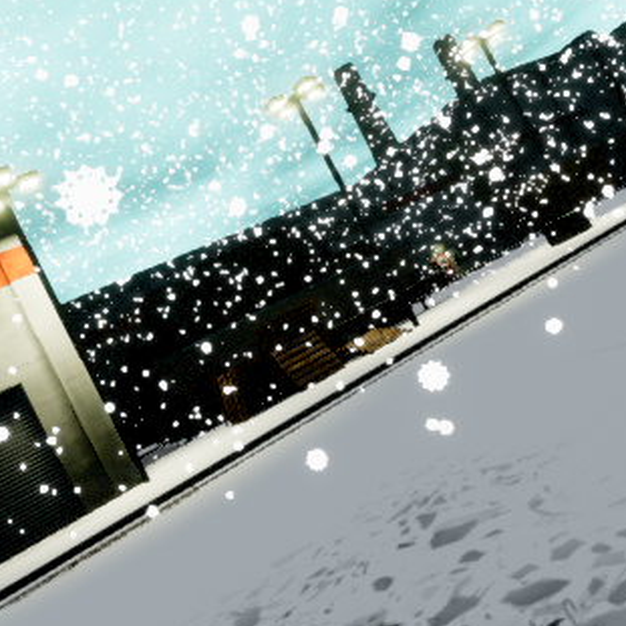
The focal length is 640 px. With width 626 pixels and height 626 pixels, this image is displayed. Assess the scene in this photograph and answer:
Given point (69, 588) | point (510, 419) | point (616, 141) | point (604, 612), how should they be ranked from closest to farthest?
point (604, 612) → point (510, 419) → point (69, 588) → point (616, 141)

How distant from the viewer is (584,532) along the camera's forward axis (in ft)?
13.6

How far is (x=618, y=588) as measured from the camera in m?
3.40

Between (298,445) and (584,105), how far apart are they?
66624mm

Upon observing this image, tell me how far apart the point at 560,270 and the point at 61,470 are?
16717 millimetres

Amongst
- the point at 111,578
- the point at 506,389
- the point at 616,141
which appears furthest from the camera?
the point at 616,141

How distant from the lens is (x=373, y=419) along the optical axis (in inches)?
462

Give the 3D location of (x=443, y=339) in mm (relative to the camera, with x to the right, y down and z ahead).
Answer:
(3632, 745, 18238)

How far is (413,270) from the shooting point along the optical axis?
35.4m

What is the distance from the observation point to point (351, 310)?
33053mm

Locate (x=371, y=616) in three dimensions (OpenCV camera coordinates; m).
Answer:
(0.39, 2.09, 4.43)

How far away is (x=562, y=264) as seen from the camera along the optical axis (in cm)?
2114

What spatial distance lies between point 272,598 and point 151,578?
11.6ft

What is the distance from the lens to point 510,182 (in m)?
65.1

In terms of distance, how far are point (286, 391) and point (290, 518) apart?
15.7 m

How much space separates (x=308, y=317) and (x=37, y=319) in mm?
9586

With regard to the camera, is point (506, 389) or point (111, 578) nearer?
point (506, 389)

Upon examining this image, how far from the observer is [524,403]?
25.5 feet

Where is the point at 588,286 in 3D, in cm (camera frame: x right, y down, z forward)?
(594, -56, 1422)

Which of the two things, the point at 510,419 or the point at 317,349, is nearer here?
the point at 510,419

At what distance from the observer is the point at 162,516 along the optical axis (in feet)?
43.3

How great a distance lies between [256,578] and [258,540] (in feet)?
4.43

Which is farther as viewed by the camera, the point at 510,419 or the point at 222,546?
the point at 222,546
